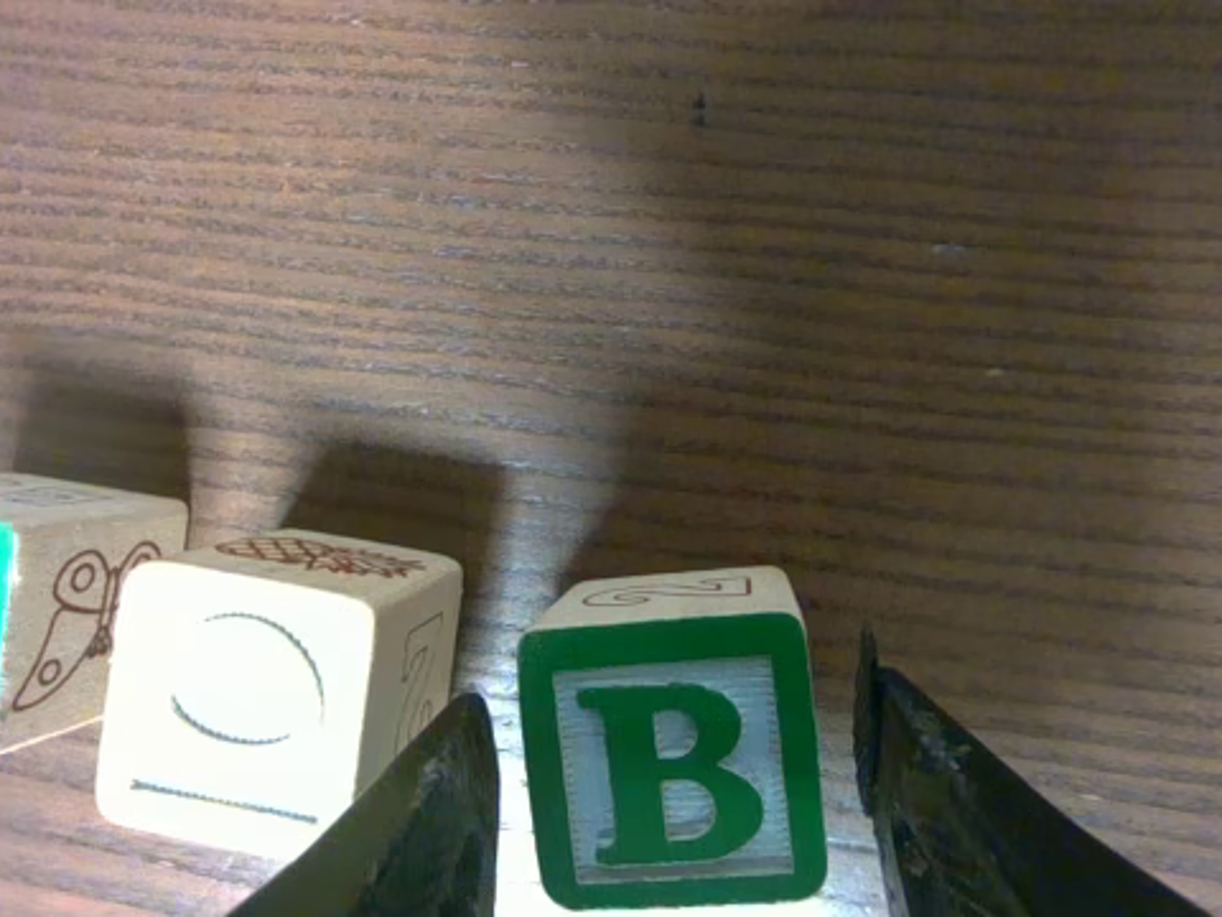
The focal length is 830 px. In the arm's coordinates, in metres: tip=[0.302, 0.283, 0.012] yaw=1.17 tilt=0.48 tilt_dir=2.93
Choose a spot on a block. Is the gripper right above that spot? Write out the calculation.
Block: pixel (660, 658)
Going straight down, the gripper lands at: (654, 757)
Offset right in the picture: about 0.002 m
Offset up in the picture: about 0.014 m
Picture right, in the arm's axes = (cos(yaw), sin(yaw)) = (cos(1.17), sin(1.17)) = (0.390, 0.921)
Picture up, in the arm's axes = (-sin(yaw), cos(yaw)) = (-0.921, 0.390)
Move = offset right * picture right + offset up * picture up = 0.002 * (0.390, 0.921) + 0.014 * (-0.921, 0.390) = (-0.012, 0.007) m
New position = tip + move = (0.302, 0.283) + (-0.012, 0.007) = (0.290, 0.290) m
Length of the move = sqrt((-0.012)^2 + 0.007^2) = 0.014 m
Lined up (within 0.02 m)? 0.014 < 0.02, so yes
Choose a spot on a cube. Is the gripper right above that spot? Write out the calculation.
Cube: pixel (288, 627)
Going straight down, the gripper lands at: (654, 757)
Offset right in the picture: about -0.038 m
Offset up in the picture: about 0.015 m
Picture right, in the arm's axes = (cos(yaw), sin(yaw)) = (cos(1.17), sin(1.17)) = (0.390, 0.921)
Picture up, in the arm's axes = (-sin(yaw), cos(yaw)) = (-0.921, 0.390)
Move = offset right * picture right + offset up * picture up = -0.038 * (0.390, 0.921) + 0.015 * (-0.921, 0.390) = (-0.029, -0.029) m
New position = tip + move = (0.302, 0.283) + (-0.029, -0.029) = (0.273, 0.254) m
Length of the move = sqrt((-0.029)^2 + (-0.029)^2) = 0.041 m
Lined up (within 0.02 m)? 0.041 >= 0.02, so no
